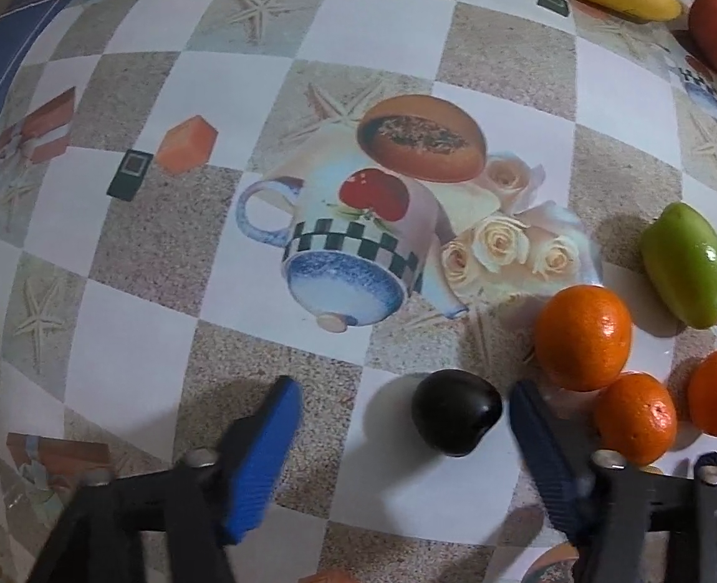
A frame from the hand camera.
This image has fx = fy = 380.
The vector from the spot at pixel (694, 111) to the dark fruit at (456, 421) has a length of 21.7 cm.
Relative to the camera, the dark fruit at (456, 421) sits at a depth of 10.9 cm.
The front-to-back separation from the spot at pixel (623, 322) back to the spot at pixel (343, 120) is 4.5 cm.
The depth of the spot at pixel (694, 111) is 13.7 cm.
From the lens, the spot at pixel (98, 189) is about 15.0 cm away.
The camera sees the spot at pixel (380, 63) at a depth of 14.8 cm.
